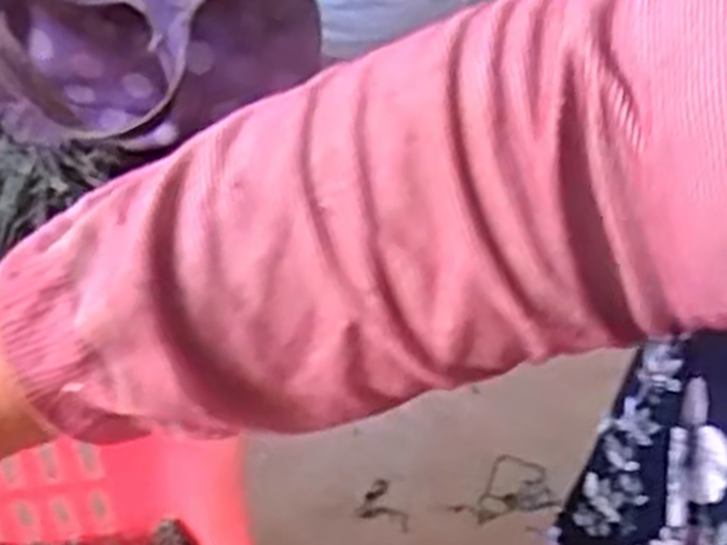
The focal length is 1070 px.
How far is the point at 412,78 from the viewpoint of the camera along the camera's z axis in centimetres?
26.6

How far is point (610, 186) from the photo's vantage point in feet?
0.83

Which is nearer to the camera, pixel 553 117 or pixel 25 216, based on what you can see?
pixel 553 117

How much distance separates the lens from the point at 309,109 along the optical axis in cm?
27.5

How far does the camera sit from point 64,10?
0.74m

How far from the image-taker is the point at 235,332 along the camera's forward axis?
0.921ft

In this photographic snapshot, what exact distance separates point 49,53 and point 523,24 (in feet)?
1.84

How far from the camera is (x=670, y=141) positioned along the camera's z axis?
9.24 inches

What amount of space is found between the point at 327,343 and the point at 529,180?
2.73 inches

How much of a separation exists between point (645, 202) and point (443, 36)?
0.218 feet

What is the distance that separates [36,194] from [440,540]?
0.38 metres

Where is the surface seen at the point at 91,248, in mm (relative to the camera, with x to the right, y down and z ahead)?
(-71, -6, 280)

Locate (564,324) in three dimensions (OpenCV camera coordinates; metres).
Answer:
(0.053, 0.014, 0.280)

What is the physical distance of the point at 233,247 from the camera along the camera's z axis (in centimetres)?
27.2

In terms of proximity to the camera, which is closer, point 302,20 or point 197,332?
point 197,332

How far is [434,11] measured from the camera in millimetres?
1005

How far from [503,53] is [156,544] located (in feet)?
1.03

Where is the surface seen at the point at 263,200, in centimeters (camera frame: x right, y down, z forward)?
(-2.5, -1.8, 27.1)

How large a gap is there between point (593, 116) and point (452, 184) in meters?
0.04

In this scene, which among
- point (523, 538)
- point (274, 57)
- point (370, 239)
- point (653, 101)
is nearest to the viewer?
point (653, 101)

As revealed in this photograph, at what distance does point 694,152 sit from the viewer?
0.759ft

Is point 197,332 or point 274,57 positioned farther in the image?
point 274,57

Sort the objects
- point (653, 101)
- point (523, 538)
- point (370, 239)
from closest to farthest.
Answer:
point (653, 101), point (370, 239), point (523, 538)
